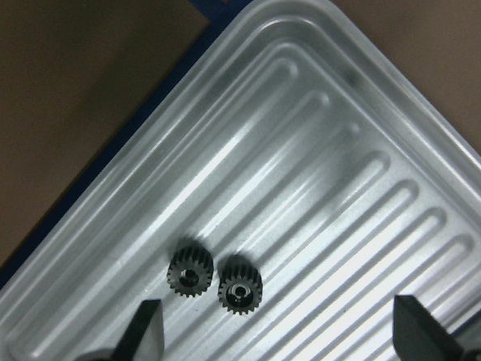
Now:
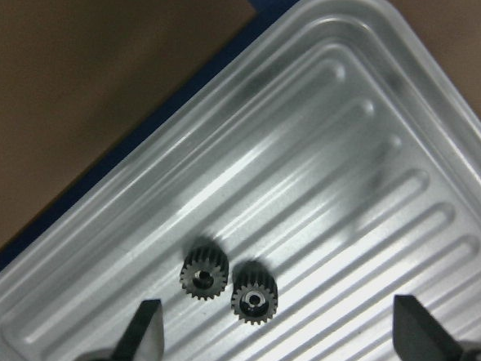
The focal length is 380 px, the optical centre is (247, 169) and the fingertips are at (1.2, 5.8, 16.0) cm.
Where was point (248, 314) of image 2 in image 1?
[235, 305]
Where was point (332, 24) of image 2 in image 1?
[280, 25]
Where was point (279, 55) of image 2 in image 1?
[235, 59]
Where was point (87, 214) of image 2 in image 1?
[74, 228]
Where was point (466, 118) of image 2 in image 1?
[414, 98]
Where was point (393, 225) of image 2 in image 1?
[362, 206]
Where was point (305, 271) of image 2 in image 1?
[287, 258]
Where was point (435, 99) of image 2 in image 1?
[385, 84]
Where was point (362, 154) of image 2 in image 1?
[325, 143]
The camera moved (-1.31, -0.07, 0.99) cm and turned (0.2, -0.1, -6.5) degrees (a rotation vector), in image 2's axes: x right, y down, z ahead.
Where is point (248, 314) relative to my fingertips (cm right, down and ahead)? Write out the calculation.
Same point in image 1: (235, 305)
Lens distortion: small
With the camera's turn undone = (235, 305) rotated by (-0.2, 0.1, 6.5) degrees = (220, 304)
Shift in x = 220 - 248 = -28 px
Pixels from centre = 220 - 247 = -27 px
Depth = (focal length * move right - pixels from centre * move ahead) / shift = (380 * (-1.31) - (-27) * 0.99) / (-28) = (-497.8 - (-26.73)) / (-28) = -471.07 / (-28) = 16.8 cm
Right of the camera = (x - centre x) * depth / focal length = (248 - 247) * 16.8 / 380 = 0.0 cm
Down from the camera = (y - centre y) * depth / focal length = (314 - 169) * 16.8 / 380 = 6.4 cm
From the fingertips = (right, down, depth) - fingertips = (0.0, 6.4, 16.8) - (1.2, 5.8, 16.0) = (-1.2, 0.6, 0.8) cm
If I closed now, would that point be between the fingertips? maybe
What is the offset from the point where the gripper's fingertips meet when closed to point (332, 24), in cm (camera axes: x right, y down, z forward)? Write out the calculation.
Same point in image 1: (280, 25)
Lens distortion: small
With the camera's turn undone = (280, 25) rotated by (-0.2, 0.1, 6.5) degrees = (297, 31)
Shift in x = 297 - 332 = -35 px
Pixels from centre = 297 - 247 = 50 px
Depth = (focal length * move right - pixels from centre * move ahead) / shift = (380 * (-1.31) - 50 * 0.99) / (-35) = (-497.8 - 49.5) / (-35) = -547.3 / (-35) = 15.6 cm
Right of the camera = (x - centre x) * depth / focal length = (332 - 247) * 15.6 / 380 = 3.5 cm
Down from the camera = (y - centre y) * depth / focal length = (24 - 169) * 15.6 / 380 = -6.0 cm
From the fingertips = (right, down, depth) - fingertips = (3.5, -6.0, 15.6) - (1.2, 5.8, 16.0) = (2.3, -11.8, -0.4) cm
If I closed now, would that point be between the fingertips? no
